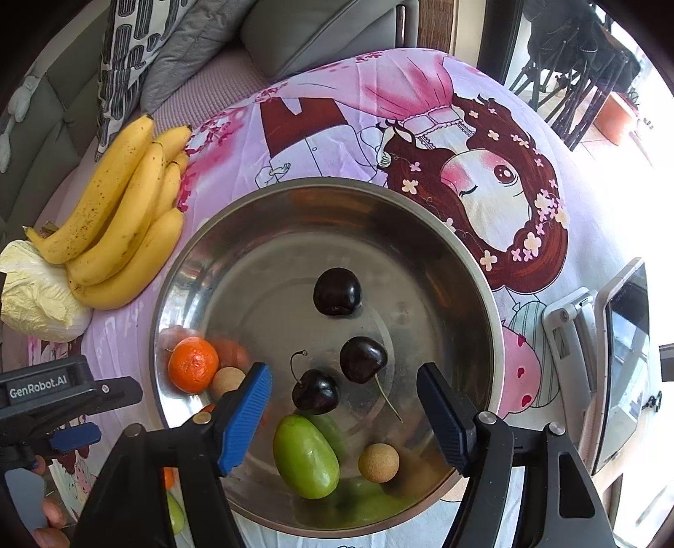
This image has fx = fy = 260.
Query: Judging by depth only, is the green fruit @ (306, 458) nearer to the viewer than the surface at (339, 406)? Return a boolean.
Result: True
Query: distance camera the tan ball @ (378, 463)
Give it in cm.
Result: 12.7
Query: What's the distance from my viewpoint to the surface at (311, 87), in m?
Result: 0.231
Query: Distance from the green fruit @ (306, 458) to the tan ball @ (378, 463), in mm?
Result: 42
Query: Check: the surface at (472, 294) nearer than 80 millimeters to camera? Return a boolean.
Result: False
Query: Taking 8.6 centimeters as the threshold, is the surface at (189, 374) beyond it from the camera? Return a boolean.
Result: True
